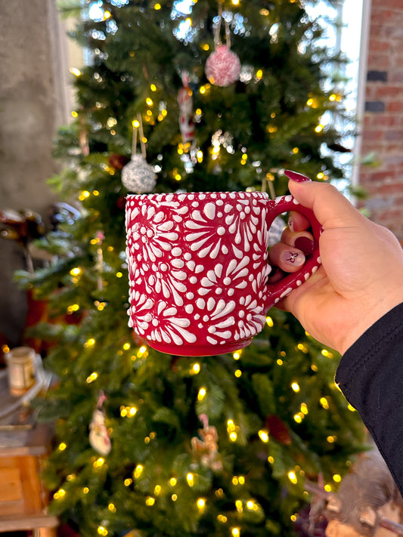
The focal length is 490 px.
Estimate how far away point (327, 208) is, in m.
0.33
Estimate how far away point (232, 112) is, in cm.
48.9
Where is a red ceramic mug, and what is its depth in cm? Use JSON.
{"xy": [205, 267], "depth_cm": 29.4}
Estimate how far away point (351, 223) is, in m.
0.32
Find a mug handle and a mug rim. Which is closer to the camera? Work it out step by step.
Mug handle: pixel (310, 259), depth ≈ 33.2 cm
Mug rim: pixel (203, 193), depth ≈ 28.9 cm
Comparison: 28.9 < 33.2
Answer: mug rim
